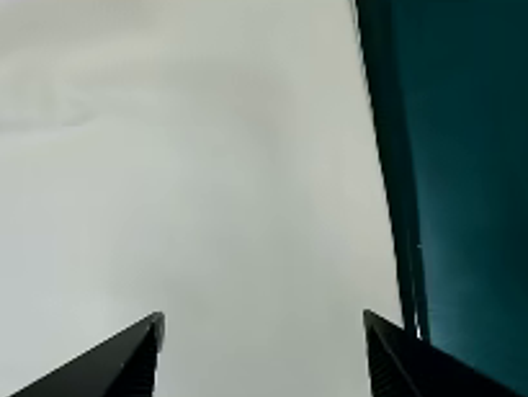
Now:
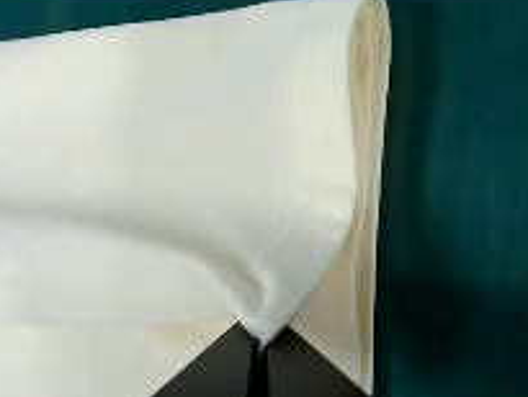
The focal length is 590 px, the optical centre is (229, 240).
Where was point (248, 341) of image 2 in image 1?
on the gripper
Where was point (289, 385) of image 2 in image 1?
on the gripper
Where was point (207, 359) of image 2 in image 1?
on the gripper
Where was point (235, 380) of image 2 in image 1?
on the gripper
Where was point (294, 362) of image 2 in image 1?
on the gripper
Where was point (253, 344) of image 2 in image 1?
on the gripper
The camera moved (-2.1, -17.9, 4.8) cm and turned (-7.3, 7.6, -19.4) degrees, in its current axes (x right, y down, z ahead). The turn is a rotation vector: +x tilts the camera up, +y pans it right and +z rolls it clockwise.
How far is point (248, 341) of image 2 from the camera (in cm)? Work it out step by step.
Match in image 1: it moves with the camera, so can't triangulate
Estimated depth ≈ 14.4 cm
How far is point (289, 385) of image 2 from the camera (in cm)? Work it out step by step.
Match in image 1: it moves with the camera, so can't triangulate
Estimated depth ≈ 12.3 cm
